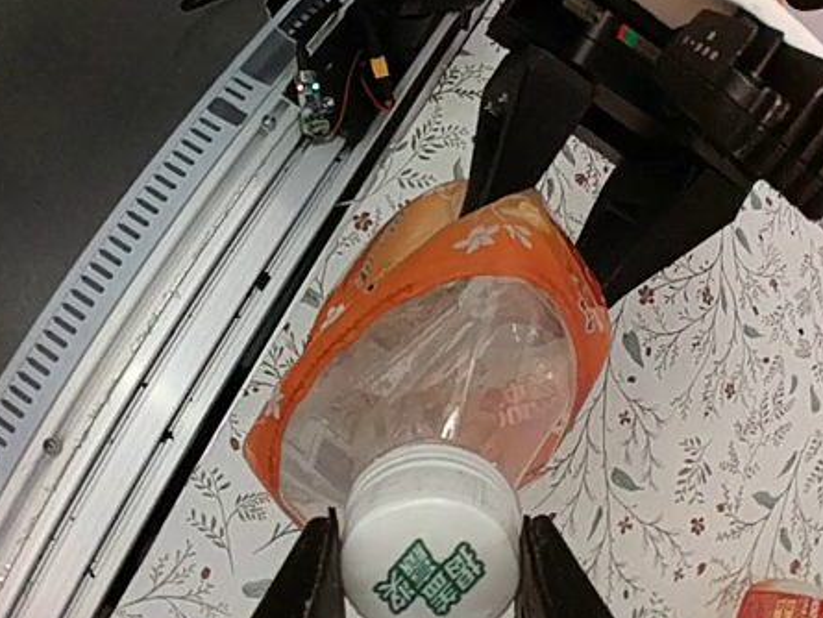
The bottle at (448,367) is roughly 6.3 cm across.
The bottle at (448,367) sits 13.1 cm from the camera.
